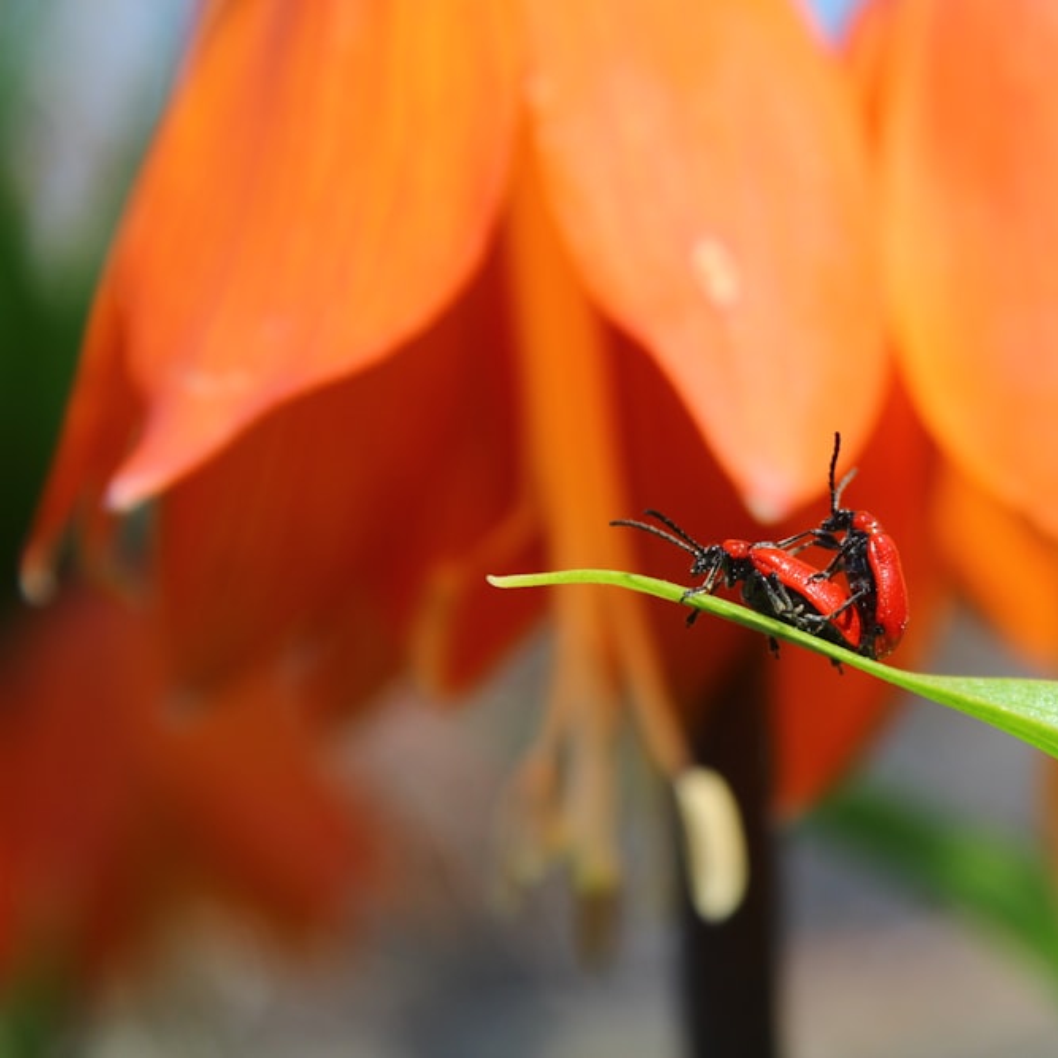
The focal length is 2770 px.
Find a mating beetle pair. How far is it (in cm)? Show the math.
Position in the image: (803, 584)
Edges: (613, 524), (908, 597)
Size in the image = √((908 − 613)² + (597 − 524)²) = 304 px
Physical size ≈ 1.1 cm
Depth = focal length × physical size ÷ size in the image = 2770 × 1.1 ÷ 304 = 10.0 cm
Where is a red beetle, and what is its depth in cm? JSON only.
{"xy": [766, 584], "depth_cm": 9.6}
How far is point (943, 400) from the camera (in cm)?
10.5
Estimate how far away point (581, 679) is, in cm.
11.6
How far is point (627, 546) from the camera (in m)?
0.116
